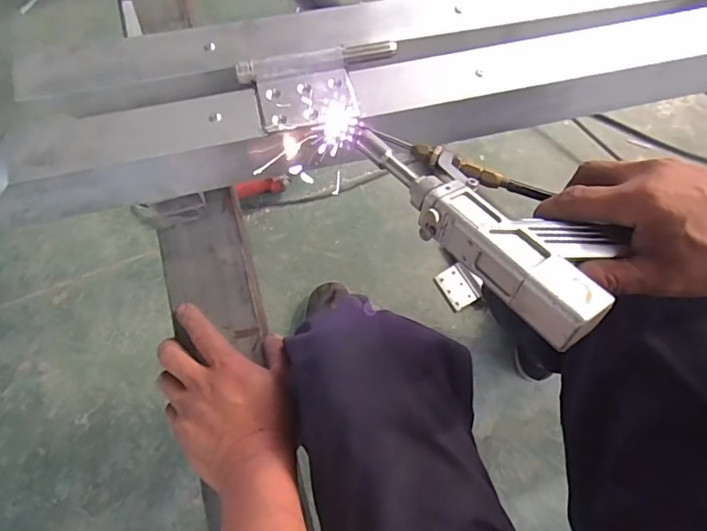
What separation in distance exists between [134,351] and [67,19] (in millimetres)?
707

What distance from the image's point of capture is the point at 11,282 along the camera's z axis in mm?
889

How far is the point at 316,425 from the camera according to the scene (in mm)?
353

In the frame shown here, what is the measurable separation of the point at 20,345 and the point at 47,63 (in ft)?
2.017

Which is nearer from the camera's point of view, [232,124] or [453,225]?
[453,225]

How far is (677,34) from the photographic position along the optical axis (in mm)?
480

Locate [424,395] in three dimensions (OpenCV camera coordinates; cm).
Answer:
(5.0, 9.1, 35.1)

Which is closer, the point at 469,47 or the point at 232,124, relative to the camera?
the point at 232,124

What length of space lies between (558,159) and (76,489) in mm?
1087

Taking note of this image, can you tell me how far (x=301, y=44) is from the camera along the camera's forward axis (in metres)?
0.448

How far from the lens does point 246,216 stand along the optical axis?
965 mm

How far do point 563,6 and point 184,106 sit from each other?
1.221 ft

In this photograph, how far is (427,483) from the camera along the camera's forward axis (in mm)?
332

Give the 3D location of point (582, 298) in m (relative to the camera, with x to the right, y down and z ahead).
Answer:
(0.137, 0.020, 0.300)

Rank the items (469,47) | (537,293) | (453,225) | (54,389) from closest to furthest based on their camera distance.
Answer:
(537,293)
(453,225)
(469,47)
(54,389)

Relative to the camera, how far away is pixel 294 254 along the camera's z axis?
0.946 m

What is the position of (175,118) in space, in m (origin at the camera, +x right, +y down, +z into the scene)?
(-0.149, -0.123, 0.420)

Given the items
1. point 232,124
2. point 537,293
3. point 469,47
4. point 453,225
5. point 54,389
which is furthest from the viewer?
point 54,389

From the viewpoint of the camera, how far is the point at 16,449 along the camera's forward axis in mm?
817

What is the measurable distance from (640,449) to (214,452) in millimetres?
347

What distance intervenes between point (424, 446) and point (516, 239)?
152mm

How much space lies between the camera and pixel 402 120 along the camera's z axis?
0.445 meters

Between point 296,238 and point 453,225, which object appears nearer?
point 453,225
